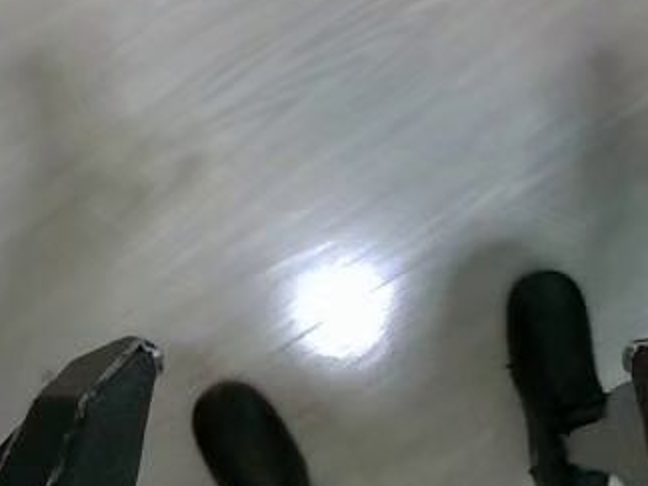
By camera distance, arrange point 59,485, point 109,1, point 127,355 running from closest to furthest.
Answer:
point 59,485 < point 127,355 < point 109,1

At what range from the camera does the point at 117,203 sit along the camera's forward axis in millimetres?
640

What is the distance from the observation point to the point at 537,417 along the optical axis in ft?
2.105

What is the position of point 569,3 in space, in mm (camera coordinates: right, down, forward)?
(204, -200, 679)

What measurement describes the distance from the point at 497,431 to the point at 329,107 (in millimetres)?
297

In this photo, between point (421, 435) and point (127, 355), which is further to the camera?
point (421, 435)

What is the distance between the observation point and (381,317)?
0.660m

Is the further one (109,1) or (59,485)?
(109,1)

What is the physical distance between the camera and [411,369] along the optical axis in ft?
2.174

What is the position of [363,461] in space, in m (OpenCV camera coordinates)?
(0.032, 0.175, 0.660)

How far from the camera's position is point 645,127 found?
2.236ft

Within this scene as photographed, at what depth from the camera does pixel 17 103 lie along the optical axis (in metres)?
0.634

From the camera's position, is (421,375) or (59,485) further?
(421,375)

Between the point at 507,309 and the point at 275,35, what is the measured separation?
29.0 cm

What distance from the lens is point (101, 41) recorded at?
0.642 m

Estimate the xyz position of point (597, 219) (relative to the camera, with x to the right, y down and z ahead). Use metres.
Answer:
(0.227, -0.020, 0.677)

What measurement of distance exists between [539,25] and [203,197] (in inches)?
12.20

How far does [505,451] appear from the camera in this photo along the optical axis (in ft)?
2.197

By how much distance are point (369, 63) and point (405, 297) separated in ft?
0.626

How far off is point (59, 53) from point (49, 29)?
20mm

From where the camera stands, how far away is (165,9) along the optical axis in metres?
0.648

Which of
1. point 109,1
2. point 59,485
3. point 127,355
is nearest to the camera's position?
point 59,485

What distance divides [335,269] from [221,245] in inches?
3.62
